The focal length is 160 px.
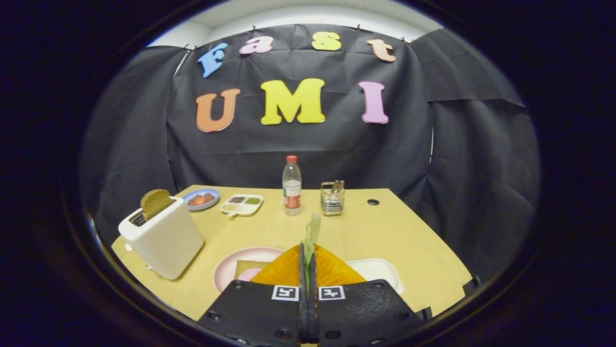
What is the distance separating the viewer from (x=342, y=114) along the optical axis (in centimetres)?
77.0

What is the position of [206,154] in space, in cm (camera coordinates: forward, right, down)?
(77.3, -64.3, -15.2)

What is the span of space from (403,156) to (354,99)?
1.574 feet

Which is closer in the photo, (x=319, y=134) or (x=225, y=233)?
(x=225, y=233)

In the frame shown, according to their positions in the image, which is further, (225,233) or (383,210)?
(383,210)

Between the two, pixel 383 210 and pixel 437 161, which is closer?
pixel 383 210

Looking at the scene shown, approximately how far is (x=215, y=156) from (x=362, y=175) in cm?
88.4

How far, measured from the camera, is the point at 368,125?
0.79 m

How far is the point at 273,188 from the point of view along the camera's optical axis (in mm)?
874

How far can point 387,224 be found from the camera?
45.9 centimetres

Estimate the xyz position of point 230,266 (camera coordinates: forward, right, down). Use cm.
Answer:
(25.8, -18.8, 23.7)

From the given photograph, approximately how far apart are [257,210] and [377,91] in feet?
3.07

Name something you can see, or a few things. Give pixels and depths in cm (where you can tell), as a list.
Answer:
- white tray [380,271]: 25.6 cm
- small metal wire holder [332,198]
- white divided dish [242,204]: 56.4 cm
- white box-shaped toaster [163,238]
- red cap [292,159]: 48.0 cm
- light wooden table [385,231]: 42.4 cm

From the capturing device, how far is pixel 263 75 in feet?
2.23

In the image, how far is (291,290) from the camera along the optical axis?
0.06 meters

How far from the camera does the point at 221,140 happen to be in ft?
2.52

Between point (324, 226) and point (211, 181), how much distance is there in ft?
2.56

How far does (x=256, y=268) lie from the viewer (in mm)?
267
